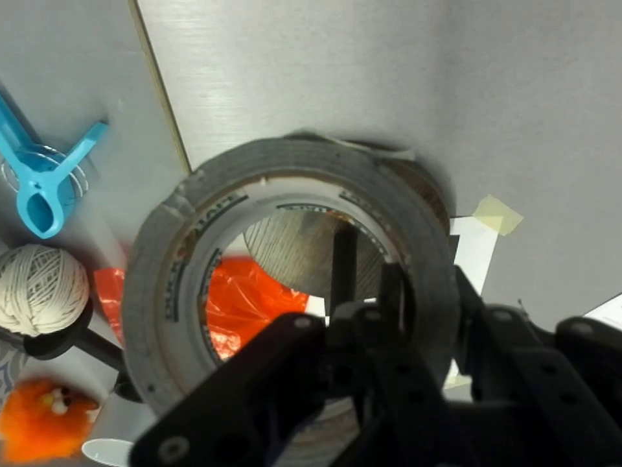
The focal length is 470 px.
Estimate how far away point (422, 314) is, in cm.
14.3
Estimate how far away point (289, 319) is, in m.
0.124
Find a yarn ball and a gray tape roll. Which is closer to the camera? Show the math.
Yarn ball: pixel (35, 283), depth ~ 38.8 cm
Gray tape roll: pixel (275, 174), depth ~ 14.7 cm
Compare the depths: 14.7 < 38.8
Answer: gray tape roll
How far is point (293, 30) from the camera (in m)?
0.293
